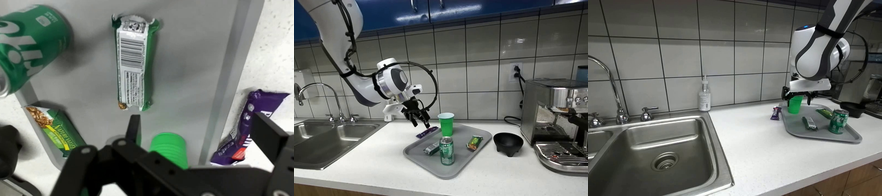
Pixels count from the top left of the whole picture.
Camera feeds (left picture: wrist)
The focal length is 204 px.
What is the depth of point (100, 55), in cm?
25.7
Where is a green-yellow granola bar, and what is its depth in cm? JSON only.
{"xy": [59, 130], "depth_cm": 32.4}
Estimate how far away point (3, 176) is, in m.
0.382
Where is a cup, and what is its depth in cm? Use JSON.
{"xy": [172, 148], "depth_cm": 30.2}
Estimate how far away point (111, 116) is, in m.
0.325
